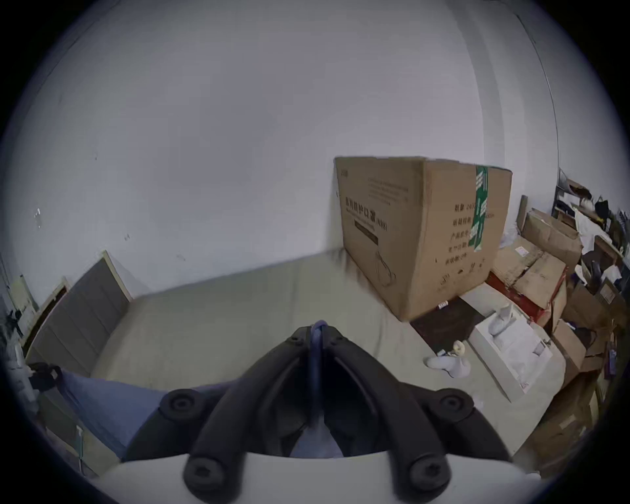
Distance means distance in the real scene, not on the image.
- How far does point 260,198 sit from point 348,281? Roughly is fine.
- That's roughly 56 centimeters.
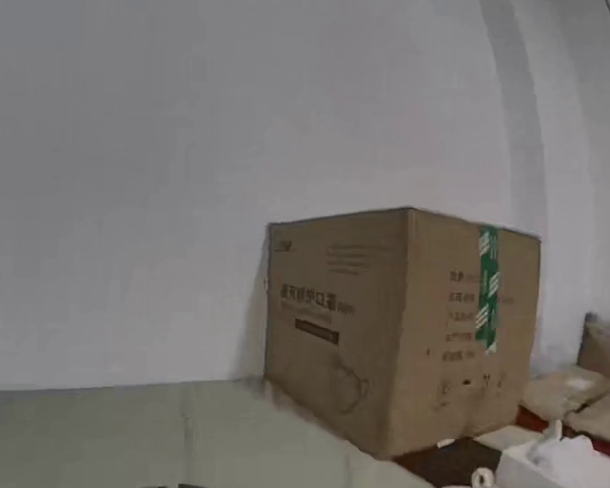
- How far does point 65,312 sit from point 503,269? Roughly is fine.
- That's roughly 113 centimeters.
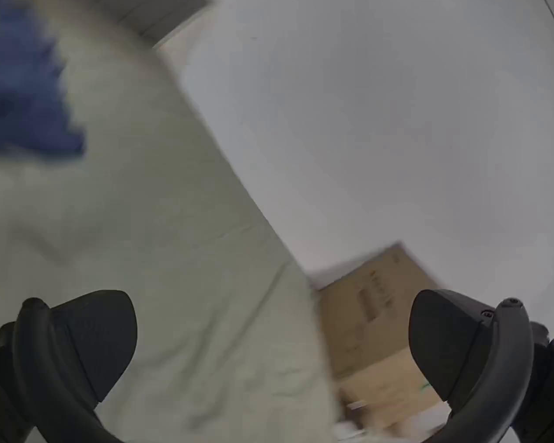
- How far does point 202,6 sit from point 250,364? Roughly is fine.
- That's roughly 139 centimeters.
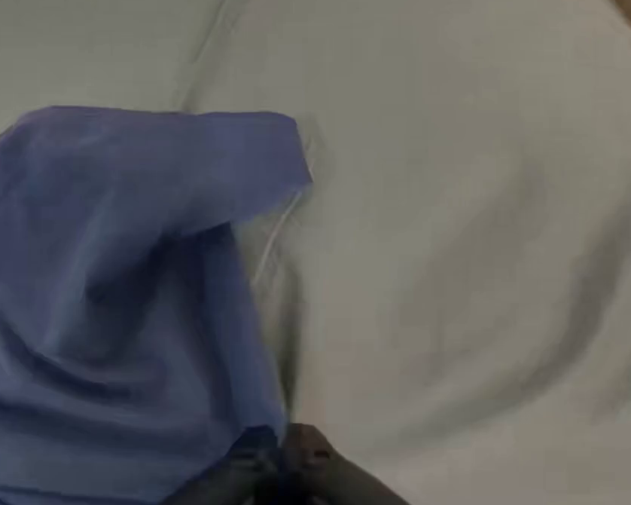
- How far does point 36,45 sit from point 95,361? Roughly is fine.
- That's roughly 17 centimeters.
